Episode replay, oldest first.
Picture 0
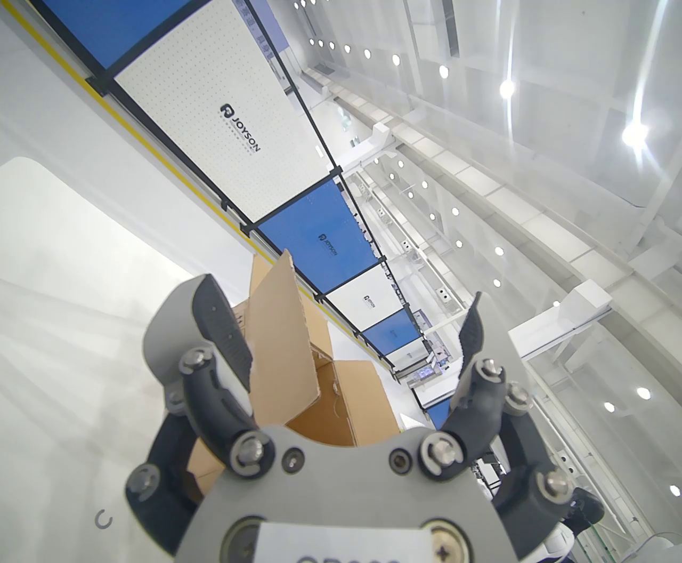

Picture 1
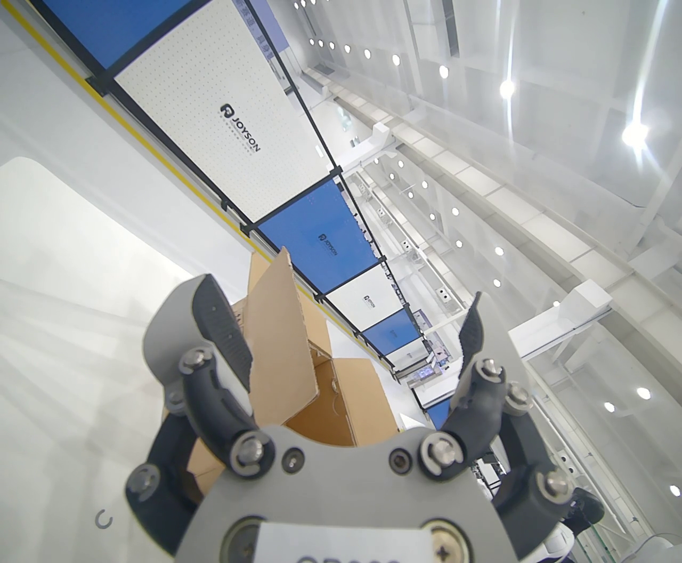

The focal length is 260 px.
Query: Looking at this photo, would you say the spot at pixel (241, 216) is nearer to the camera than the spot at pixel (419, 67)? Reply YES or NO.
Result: YES
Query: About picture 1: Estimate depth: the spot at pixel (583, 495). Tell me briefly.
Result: Around 1.37 meters.
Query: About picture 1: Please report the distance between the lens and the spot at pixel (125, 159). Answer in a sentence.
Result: The camera is 1.53 meters from the spot at pixel (125, 159).
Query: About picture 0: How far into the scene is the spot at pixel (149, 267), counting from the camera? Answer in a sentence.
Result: The depth is 0.47 meters.
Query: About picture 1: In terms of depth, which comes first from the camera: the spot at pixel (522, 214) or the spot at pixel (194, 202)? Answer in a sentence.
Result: It looks like the spot at pixel (194, 202) is nearer.
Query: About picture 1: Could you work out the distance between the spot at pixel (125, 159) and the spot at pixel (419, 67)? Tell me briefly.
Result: Approximately 10.03 meters.
